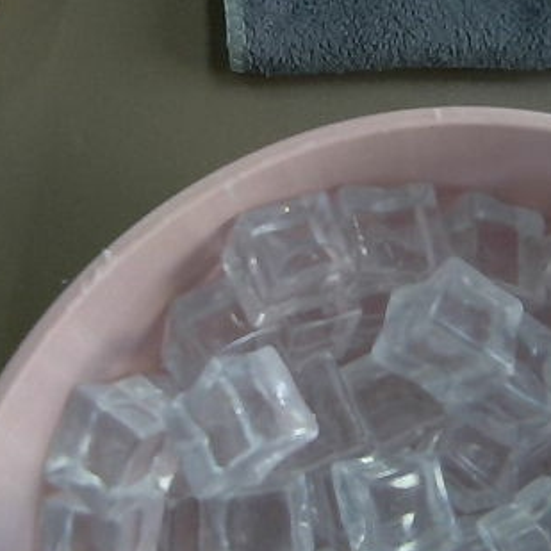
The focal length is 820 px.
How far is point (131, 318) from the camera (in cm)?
17.8
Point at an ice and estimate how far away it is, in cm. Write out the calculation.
Location: (241, 416)
Opposite edges: (178, 454), (294, 387)
Apparent size = sqrt((294 - 178)^2 + (454 - 387)^2) = 134 px
Real size ≈ 2.9 cm
Depth = focal length * real size / apparent size = 820 * 2.9 / 134 = 17.7 cm
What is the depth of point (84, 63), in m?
0.26
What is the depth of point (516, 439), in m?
0.19
